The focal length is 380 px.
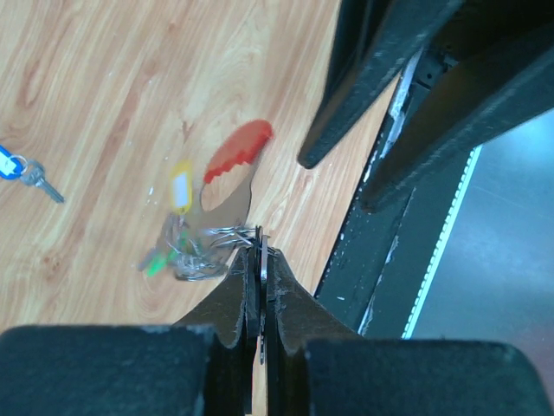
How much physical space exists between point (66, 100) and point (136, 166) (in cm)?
9.6

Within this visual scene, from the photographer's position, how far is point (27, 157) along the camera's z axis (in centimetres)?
36.7

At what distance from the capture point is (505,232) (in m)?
0.486

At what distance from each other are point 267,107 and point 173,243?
0.182m

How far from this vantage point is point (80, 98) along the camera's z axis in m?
0.378

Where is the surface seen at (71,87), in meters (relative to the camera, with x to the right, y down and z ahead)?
(-0.212, -0.124, 0.376)

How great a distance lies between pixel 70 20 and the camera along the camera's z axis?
1.233ft

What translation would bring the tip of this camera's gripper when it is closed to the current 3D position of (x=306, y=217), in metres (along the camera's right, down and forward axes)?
(0.040, -0.007, 0.282)

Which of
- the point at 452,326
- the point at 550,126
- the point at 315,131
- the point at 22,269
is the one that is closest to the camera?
the point at 315,131

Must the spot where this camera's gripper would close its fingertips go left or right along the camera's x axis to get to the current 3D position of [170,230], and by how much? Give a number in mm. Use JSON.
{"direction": "left", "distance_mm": 108}

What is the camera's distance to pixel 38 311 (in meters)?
0.368

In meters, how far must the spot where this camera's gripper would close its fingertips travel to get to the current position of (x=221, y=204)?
0.268

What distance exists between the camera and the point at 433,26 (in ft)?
0.351

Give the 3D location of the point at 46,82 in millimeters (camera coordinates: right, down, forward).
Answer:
(-235, -127, 371)

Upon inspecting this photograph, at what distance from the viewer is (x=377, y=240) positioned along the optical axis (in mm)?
446

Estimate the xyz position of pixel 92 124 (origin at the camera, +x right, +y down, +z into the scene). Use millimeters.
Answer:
(-192, -87, 380)

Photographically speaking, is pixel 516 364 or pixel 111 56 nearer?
pixel 516 364

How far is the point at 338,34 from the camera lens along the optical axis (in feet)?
0.503

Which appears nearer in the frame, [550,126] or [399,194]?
[399,194]

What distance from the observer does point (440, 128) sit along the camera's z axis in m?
0.133

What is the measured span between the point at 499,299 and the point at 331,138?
463mm

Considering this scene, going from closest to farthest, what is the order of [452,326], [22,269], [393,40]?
[393,40], [22,269], [452,326]

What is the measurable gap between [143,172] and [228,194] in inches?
3.68

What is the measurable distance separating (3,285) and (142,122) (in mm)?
216

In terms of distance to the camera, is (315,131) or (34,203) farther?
(34,203)

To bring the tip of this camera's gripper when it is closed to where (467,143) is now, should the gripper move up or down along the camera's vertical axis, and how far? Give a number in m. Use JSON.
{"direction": "up", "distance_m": 0.040}

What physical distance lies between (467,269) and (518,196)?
0.120 m
